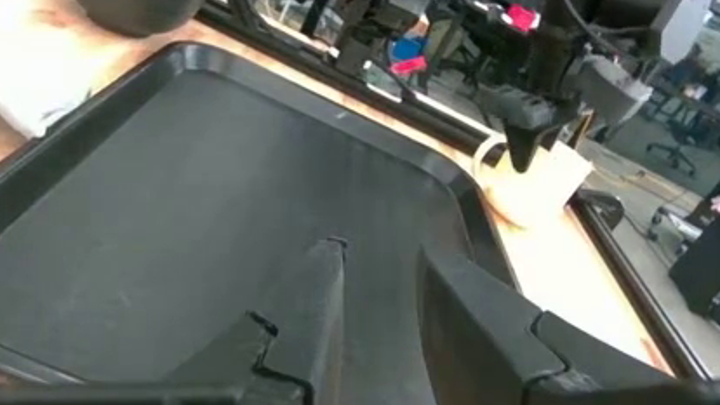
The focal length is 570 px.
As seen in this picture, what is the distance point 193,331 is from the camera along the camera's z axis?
28.8cm

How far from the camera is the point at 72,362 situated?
240mm

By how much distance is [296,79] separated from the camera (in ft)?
2.25

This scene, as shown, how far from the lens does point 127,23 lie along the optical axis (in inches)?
20.74

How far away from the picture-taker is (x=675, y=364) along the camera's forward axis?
52.4 centimetres

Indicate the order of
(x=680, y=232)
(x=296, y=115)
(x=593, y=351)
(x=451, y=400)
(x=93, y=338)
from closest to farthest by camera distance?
(x=593, y=351) → (x=451, y=400) → (x=93, y=338) → (x=296, y=115) → (x=680, y=232)

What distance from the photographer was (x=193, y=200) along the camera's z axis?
37.8cm

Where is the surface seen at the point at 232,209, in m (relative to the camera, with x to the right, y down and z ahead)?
(-0.090, 0.004, 0.392)

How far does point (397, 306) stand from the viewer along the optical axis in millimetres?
394

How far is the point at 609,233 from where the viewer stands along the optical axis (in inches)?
28.19

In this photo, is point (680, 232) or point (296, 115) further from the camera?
point (680, 232)

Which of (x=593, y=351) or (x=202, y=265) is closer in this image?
(x=593, y=351)

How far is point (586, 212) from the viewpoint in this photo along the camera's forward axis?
75.0 centimetres

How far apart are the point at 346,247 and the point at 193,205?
0.12m

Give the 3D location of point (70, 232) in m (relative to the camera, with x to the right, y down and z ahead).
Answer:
(-0.157, 0.016, 0.301)

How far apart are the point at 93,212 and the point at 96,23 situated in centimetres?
30.5

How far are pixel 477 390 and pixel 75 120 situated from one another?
0.34 m

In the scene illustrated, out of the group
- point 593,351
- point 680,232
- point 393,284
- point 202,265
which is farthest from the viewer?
point 680,232

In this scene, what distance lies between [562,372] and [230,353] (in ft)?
0.12

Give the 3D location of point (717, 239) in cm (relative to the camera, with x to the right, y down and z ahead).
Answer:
(191.3, 19.2, 311.4)

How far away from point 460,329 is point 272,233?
316mm

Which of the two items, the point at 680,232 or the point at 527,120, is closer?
the point at 527,120

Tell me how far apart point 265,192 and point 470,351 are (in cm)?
36.4
